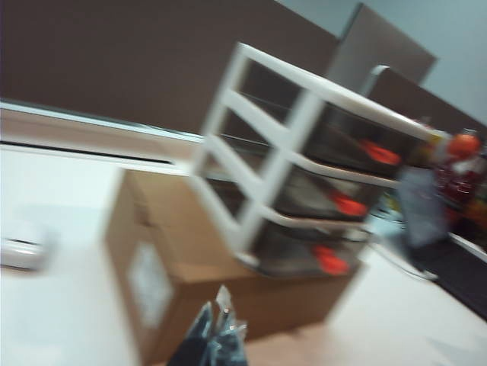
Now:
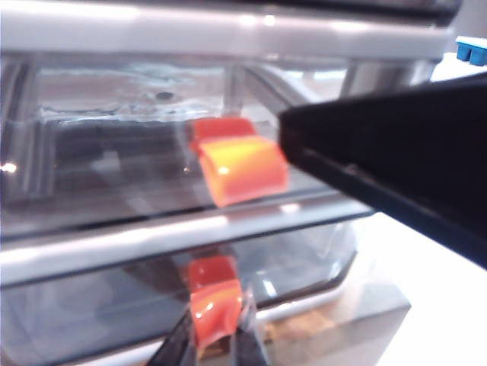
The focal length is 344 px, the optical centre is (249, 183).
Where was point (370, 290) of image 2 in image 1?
[363, 260]
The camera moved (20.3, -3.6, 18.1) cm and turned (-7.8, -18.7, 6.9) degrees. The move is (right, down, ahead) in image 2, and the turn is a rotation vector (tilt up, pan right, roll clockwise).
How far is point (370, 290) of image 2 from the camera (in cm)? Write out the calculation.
Match in image 1: (363, 260)
Lens distortion: small
With the camera's turn undone = (363, 260) rotated by (7.8, 18.7, -6.9) degrees = (512, 198)
Shift in x = 512 - 370 = 142 px
Pixels from centre = 512 - 249 = 263 px
Depth = (focal length * move right - pixels from centre * move ahead) / shift = (344 * 20.3 - 263 * 18.1) / 142 = (6983.2 - 4760.3) / 142 = 2222.9 / 142 = 15.7 cm
